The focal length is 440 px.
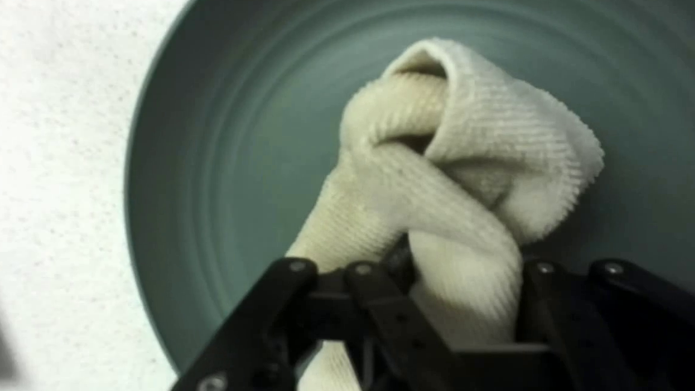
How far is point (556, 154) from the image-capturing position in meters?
0.124

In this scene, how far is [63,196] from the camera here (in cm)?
24.5

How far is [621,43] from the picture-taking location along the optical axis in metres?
0.145

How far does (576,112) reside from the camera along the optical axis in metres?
0.154

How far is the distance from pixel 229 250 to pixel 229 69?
0.082m

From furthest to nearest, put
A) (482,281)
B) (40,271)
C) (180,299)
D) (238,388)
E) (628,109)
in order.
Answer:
(40,271) > (180,299) > (628,109) > (482,281) > (238,388)

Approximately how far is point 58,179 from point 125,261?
58 millimetres

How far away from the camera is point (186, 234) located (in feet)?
0.668

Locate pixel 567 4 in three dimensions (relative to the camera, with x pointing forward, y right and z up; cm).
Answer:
(14.6, 7.3, 6.4)

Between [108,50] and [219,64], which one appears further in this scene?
[108,50]

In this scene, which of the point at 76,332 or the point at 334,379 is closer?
the point at 334,379

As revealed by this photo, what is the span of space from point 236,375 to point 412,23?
5.26 inches

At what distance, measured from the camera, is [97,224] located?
24.3 cm

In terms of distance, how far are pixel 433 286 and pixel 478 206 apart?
0.088 feet

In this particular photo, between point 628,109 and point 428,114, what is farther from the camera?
point 628,109

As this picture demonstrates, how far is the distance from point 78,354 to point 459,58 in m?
0.287

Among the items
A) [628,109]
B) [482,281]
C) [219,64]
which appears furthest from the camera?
[219,64]

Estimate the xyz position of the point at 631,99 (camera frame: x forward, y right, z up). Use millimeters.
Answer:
(148, 96, 32)

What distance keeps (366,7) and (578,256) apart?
0.408 ft

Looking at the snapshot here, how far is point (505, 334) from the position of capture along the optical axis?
12.2cm

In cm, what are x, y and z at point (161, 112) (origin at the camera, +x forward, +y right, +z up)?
(18.5, -7.8, 3.5)

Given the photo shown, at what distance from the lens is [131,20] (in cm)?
20.2

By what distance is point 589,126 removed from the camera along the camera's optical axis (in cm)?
15.4
